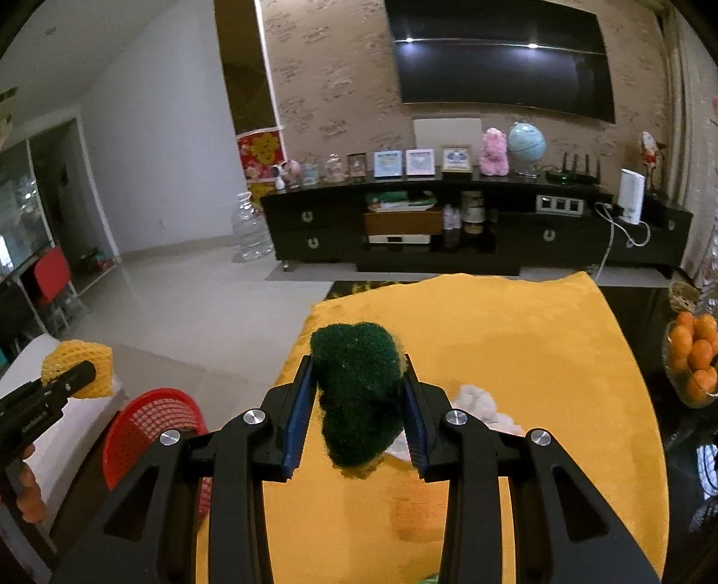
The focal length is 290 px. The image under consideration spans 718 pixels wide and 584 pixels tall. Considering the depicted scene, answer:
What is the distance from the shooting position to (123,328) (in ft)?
4.343

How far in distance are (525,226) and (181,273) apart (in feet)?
7.074

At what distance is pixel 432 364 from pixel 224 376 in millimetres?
835

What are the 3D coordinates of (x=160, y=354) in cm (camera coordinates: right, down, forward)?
(-92.4, 28.8, 107.5)

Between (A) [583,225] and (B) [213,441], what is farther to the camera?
(A) [583,225]

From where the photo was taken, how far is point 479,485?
49 millimetres

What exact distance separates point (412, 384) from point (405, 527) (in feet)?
0.694

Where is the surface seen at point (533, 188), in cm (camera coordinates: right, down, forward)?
(71.1, -42.1, 94.9)

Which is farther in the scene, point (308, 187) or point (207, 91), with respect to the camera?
point (207, 91)

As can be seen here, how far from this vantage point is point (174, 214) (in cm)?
207.0

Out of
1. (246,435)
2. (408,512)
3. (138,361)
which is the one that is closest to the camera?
(246,435)

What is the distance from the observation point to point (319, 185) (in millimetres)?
1258

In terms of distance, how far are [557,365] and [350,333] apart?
352 millimetres

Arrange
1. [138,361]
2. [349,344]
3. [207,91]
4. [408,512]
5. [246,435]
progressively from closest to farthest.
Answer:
[246,435] < [349,344] < [408,512] < [138,361] < [207,91]

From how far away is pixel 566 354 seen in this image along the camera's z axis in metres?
0.325

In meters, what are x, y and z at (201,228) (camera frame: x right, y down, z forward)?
(-1.314, -0.535, 2.087)

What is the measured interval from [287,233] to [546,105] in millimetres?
1506

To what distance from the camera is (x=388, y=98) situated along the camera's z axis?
4.188ft

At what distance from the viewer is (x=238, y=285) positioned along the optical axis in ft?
4.902

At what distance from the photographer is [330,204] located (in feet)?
4.077

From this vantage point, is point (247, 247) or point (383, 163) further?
point (247, 247)

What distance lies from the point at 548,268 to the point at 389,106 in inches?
45.21

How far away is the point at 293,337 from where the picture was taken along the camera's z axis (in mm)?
1062
